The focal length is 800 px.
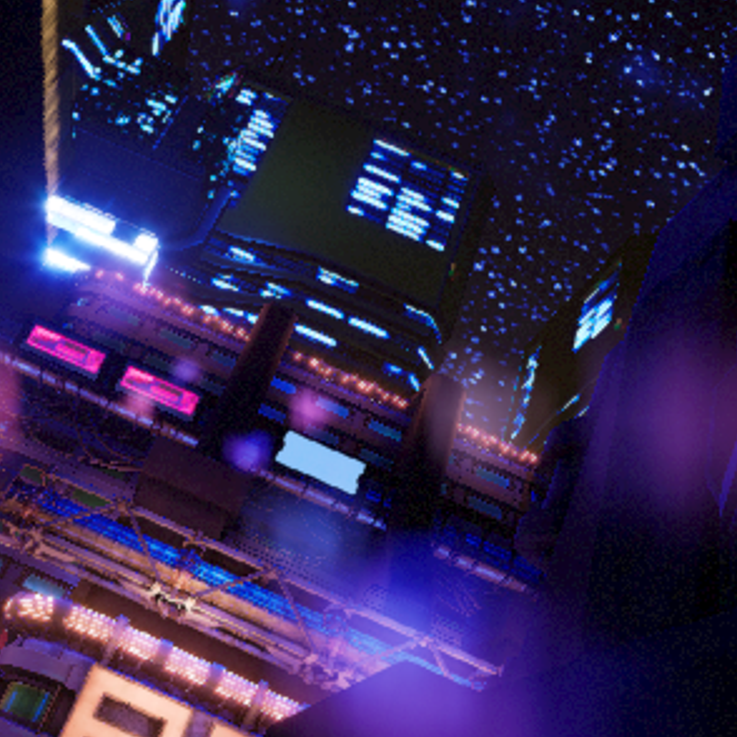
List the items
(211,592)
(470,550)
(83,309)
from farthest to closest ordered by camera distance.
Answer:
(83,309) > (470,550) > (211,592)

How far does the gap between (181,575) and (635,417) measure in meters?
18.6

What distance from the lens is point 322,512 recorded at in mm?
64392

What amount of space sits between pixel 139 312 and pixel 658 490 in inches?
2609

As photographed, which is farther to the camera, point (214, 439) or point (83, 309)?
point (83, 309)

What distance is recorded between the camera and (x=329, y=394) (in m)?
70.5

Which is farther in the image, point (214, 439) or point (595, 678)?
point (214, 439)

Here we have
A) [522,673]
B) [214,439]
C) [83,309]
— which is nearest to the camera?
[522,673]

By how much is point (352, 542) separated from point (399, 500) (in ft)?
23.6

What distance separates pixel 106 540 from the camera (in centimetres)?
2272

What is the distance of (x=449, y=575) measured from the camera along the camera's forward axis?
62338 mm

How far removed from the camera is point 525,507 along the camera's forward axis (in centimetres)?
7094

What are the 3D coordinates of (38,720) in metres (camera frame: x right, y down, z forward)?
(-10.66, 11.43, 23.82)

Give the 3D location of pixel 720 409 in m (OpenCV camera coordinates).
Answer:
(1.94, 0.26, 5.09)

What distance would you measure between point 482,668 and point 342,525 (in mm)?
40567

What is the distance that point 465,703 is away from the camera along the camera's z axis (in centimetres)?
465

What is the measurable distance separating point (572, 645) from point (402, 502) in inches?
2040

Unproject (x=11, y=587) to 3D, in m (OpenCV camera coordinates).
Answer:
(-25.63, 15.80, 52.90)

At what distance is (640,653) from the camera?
11.1 feet

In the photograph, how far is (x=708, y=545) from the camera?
5389 mm

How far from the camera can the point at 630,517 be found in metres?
6.33

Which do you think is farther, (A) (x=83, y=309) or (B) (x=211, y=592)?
(A) (x=83, y=309)

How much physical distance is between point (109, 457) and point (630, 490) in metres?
59.2
